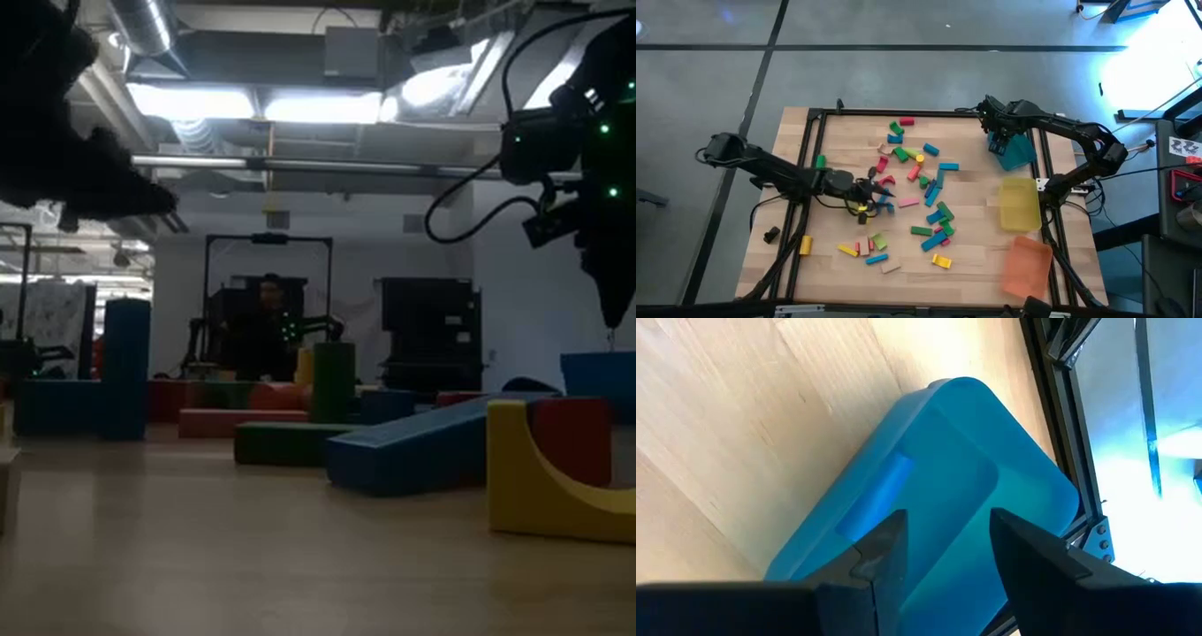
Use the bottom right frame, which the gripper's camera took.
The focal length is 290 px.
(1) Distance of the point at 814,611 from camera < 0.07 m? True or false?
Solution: True
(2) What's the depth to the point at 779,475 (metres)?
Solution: 0.178
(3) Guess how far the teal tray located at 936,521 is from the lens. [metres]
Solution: 0.229
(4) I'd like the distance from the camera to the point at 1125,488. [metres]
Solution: 0.304
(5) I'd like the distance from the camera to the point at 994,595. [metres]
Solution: 0.190
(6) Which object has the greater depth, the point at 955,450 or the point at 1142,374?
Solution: point at 1142,374
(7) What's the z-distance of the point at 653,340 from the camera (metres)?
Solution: 0.139
